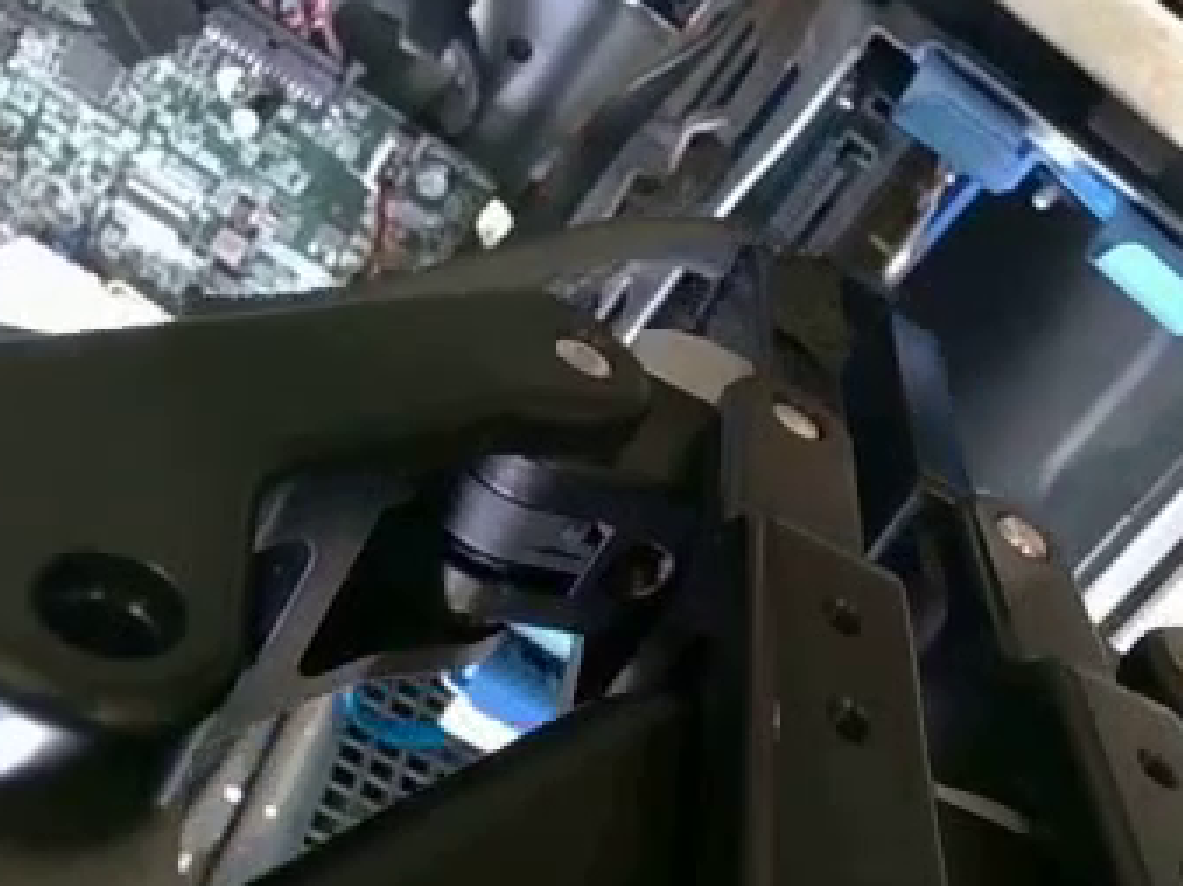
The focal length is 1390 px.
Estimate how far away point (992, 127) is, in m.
0.169
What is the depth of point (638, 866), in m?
0.075
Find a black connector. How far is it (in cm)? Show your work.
Position in the image: (145, 19)
Edges: (102, 38), (196, 0)
Size in the image = √((196 - 102)² + (38 - 0)²) = 101 px
Physical size ≈ 1.9 cm
Depth = focal length · physical size / size in the image = 1390 · 1.9 / 101 = 26.1 cm
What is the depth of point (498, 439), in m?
0.099
